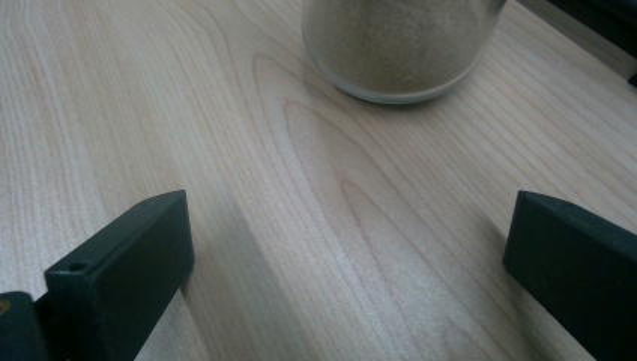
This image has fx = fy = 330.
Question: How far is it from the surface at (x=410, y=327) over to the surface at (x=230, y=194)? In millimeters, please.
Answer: 78

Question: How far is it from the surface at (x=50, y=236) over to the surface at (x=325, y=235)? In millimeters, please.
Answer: 100

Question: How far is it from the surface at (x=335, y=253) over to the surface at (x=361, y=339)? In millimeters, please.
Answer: 29

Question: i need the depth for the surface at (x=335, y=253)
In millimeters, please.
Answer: 116

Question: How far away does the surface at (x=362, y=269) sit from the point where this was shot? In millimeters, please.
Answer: 113

